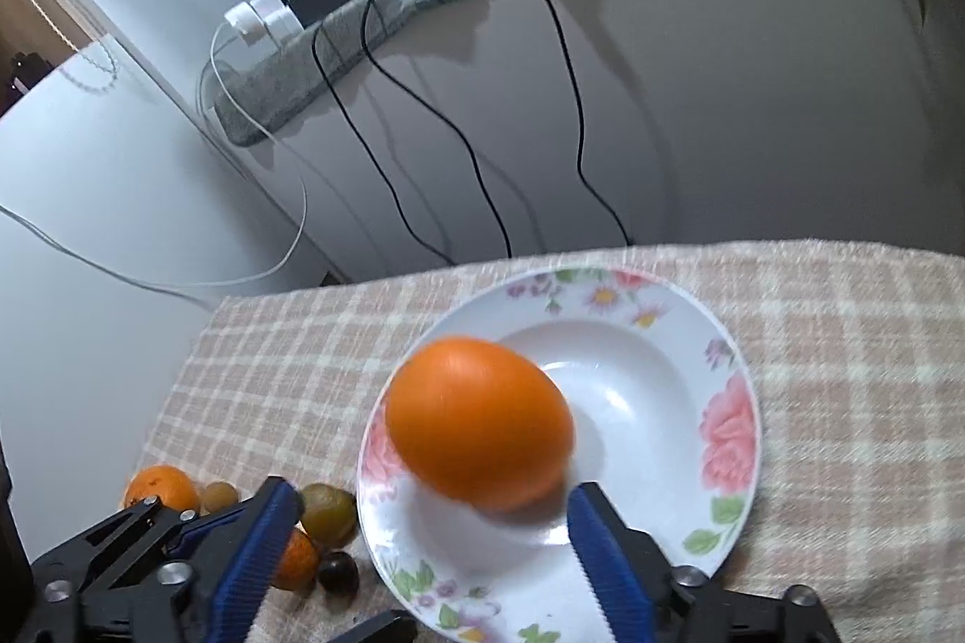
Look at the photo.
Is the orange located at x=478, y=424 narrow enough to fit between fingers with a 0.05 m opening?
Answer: No.
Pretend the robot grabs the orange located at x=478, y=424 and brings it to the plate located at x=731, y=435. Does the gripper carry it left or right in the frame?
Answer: Right.
